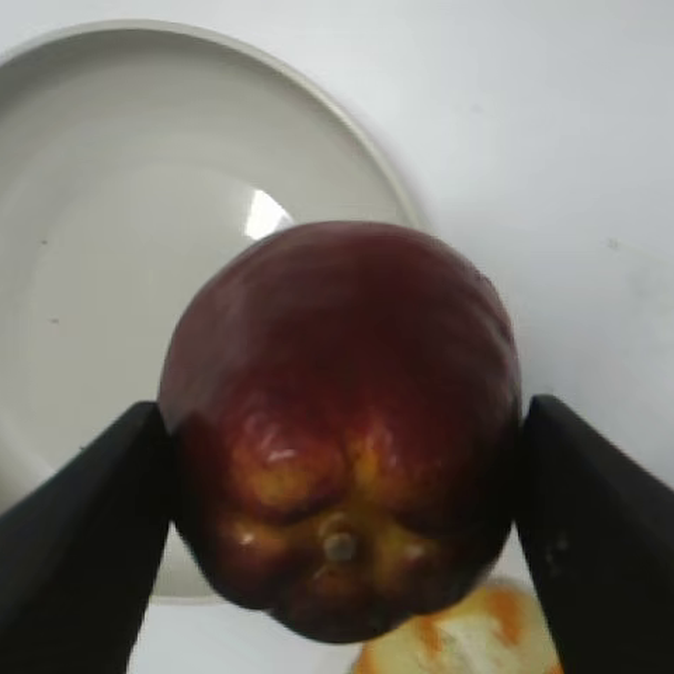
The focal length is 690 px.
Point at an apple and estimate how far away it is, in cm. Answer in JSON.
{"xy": [344, 423], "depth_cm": 9.6}
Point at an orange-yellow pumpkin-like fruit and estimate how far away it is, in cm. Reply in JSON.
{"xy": [464, 650], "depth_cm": 25.2}
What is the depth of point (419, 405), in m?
0.099
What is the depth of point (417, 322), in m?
0.110
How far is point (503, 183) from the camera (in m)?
0.243
